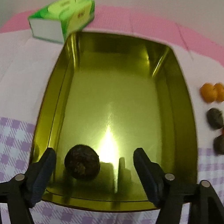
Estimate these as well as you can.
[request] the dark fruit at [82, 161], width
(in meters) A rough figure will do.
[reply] About 0.04 meters, judging by the image.
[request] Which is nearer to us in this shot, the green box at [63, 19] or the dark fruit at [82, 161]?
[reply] I'd say the dark fruit.
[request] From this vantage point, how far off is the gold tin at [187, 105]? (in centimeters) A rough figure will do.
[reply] Somewhere near 15 centimeters.
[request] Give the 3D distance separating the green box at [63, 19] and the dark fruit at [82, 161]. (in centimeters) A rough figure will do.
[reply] About 23 centimeters, straight-line.
